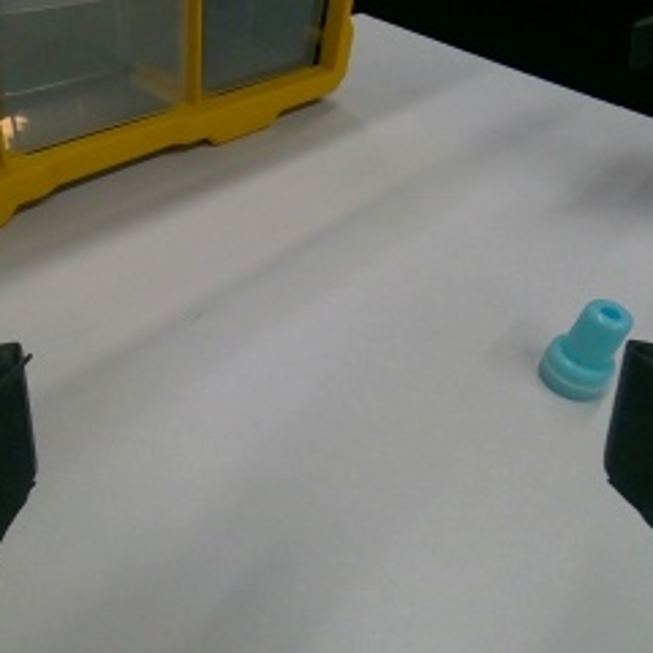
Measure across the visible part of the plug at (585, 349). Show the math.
Physical size ≈ 4.1 cm
Endpoints: (562, 396), (609, 301)
Size in pixels = √((609 - 562)² + (396 - 301)²) = 106 px
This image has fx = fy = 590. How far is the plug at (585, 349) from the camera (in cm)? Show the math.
Distance = focal length × physical size / size in pixels = 590 × 4.1 / 106 = 22.8 cm
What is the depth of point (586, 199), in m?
0.362
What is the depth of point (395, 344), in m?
0.252
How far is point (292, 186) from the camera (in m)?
0.339
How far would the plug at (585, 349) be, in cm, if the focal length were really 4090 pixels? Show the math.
Distance = focal length × physical size / size in pixels = 4090 × 4.1 / 106 = 158.2 cm
